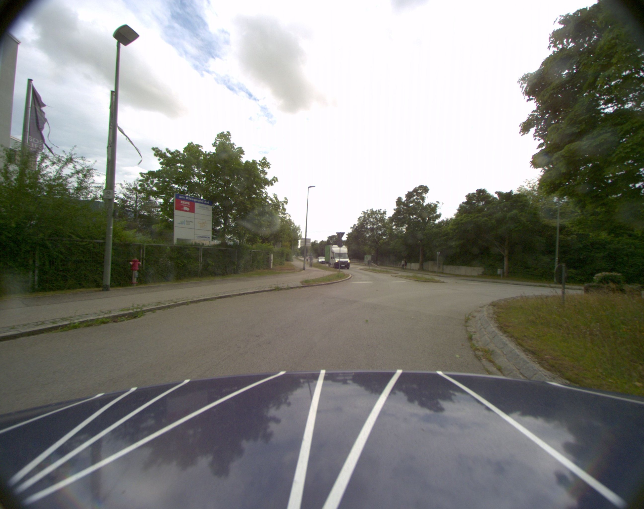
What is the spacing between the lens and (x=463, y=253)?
27.9 meters

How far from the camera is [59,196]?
23.1 ft

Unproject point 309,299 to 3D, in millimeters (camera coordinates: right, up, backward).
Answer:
(-532, -1643, -8860)

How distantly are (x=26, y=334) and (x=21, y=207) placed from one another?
16.5 feet

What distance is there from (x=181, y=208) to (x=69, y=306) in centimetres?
748

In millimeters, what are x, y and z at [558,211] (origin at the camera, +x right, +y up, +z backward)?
(20110, 3922, -19308)

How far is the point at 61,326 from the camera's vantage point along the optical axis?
4649mm

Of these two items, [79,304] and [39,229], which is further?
[39,229]

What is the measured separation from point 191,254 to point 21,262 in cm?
552

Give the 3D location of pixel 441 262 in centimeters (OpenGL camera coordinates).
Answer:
(1739, -87, -3328)

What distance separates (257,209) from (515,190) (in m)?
27.8

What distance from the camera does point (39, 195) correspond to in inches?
293

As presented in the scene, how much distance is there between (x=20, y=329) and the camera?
440 centimetres

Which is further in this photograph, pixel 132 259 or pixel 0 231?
pixel 132 259

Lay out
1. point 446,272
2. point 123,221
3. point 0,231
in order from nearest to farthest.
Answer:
point 0,231, point 123,221, point 446,272

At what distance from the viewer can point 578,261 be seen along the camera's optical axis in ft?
74.0

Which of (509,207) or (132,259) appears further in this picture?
(509,207)

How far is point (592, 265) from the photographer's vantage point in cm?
1954

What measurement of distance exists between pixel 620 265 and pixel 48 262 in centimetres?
3437

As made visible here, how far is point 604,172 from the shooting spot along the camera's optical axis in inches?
207

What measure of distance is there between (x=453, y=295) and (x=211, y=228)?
13716 millimetres

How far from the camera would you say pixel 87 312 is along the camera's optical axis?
5.65m

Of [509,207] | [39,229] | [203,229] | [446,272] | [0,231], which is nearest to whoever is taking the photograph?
[0,231]
